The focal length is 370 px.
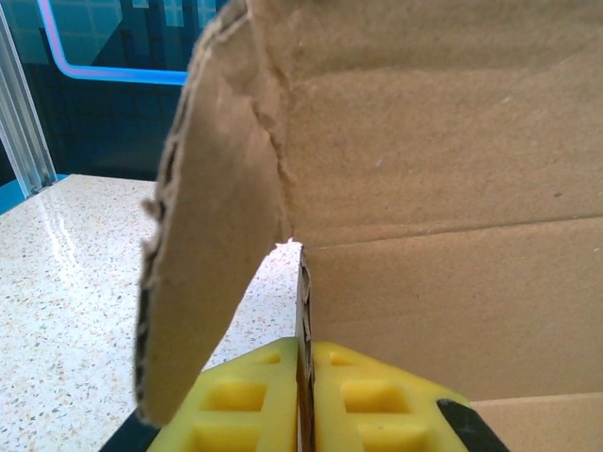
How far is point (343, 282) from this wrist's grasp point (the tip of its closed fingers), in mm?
22

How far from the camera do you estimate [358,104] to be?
0.070 meters

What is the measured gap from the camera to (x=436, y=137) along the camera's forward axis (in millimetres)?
77

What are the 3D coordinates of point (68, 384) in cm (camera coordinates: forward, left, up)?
(25.8, 16.6, -11.3)

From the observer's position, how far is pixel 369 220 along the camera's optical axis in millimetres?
88

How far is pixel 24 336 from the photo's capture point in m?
0.293

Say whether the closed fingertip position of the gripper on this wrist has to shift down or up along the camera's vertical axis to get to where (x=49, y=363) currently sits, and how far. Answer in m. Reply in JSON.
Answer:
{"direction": "down", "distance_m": 0.070}

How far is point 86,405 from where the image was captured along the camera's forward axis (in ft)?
0.806

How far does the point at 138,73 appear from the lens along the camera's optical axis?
0.496 metres

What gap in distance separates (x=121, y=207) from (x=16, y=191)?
205 mm

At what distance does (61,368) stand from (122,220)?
0.219 metres

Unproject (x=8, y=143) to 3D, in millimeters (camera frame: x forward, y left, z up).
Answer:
(520, 421, 117)

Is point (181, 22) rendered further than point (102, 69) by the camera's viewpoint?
No

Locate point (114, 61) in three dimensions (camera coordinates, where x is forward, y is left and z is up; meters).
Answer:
(0.493, 0.254, 0.222)

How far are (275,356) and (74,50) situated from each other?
57.6cm

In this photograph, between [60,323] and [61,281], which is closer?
[60,323]

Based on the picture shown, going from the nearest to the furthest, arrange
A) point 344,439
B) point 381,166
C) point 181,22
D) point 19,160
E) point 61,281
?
point 344,439 → point 381,166 → point 61,281 → point 181,22 → point 19,160

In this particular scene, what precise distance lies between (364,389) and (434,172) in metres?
0.049

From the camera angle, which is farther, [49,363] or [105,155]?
[105,155]

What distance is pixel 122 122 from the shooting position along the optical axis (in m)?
0.534

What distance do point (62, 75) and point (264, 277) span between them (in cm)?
42.1

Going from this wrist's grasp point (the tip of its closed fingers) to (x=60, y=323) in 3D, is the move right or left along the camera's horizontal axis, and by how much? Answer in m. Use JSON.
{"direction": "left", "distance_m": 0.204}

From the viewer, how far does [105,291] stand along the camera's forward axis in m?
0.342

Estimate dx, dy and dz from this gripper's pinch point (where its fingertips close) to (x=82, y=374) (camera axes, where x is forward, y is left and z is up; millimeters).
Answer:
(173, 162, -75)

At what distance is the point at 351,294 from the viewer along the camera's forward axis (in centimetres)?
10.1

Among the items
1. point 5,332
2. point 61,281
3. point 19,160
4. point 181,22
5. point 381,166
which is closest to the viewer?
point 381,166

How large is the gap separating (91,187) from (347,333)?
529 millimetres
